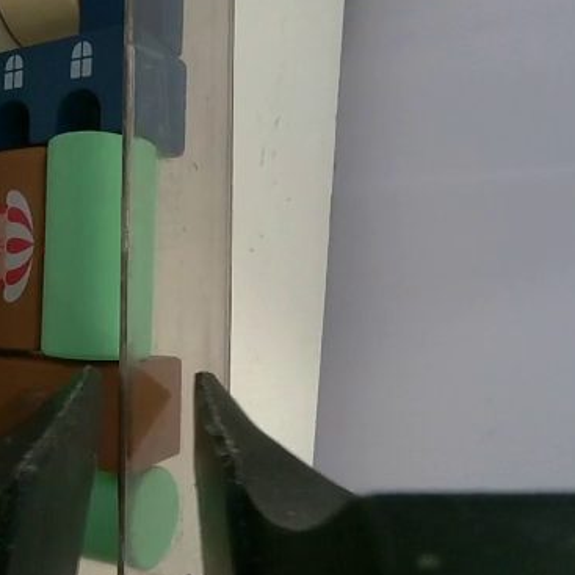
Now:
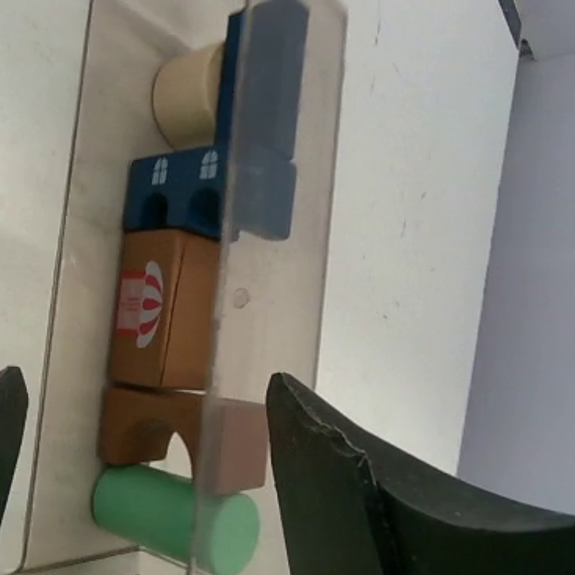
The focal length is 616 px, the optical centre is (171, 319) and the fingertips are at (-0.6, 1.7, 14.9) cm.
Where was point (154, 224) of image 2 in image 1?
[11, 142]
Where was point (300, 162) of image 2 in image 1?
[189, 59]
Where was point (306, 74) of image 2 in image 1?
out of view
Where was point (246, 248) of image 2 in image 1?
[146, 163]
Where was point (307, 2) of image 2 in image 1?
out of view
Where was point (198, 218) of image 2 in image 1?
[70, 131]
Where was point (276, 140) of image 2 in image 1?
[164, 29]
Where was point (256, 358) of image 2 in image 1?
[165, 301]
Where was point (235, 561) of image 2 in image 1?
[157, 547]
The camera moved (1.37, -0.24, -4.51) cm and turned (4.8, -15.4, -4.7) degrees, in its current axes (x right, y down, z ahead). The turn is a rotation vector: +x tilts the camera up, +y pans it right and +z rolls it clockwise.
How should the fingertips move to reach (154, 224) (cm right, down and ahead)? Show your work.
Same point in image 1: (11, 142)
Lens distortion: small
Without the rotation = (11, 142) rotated by (-4.8, 15.4, 4.7) degrees = (194, 196)
Disparity in x = 194 - 154 = 40 px
Pixels from centre = 194 - 171 = 23 px
Depth = (focal length * move right - pixels from centre * move ahead) / disparity = (616 * 1.37 - 23 * (-4.51)) / 40 = (843.92 - (-103.73)) / 40 = 947.65 / 40 = 23.7 cm
Right of the camera = (x - centre x) * depth / focal length = (154 - 171) * 23.7 / 616 = -0.7 cm
Down from the camera = (y - centre y) * depth / focal length = (224 - 319) * 23.7 / 616 = -3.7 cm
Offset = (right, down, depth) - fingertips = (-0.7, -3.7, 23.7) - (-0.6, 1.7, 14.9) = (-0.1, -5.4, 8.8) cm
Between the fingers? no
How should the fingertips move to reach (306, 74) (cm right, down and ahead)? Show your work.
Same point in image 1: out of view, so can't triangulate
Depth ~ 21.7 cm
Right of the camera = (x - centre x) * depth / focal length = (306 - 171) * 21.7 / 616 = 4.8 cm
Down from the camera = (y - centre y) * depth / focal length = (74 - 319) * 21.7 / 616 = -8.6 cm
Offset = (right, down, depth) - fingertips = (4.8, -8.6, 21.7) - (-0.6, 1.7, 14.9) = (5.4, -10.3, 6.8) cm
Between the fingers? no
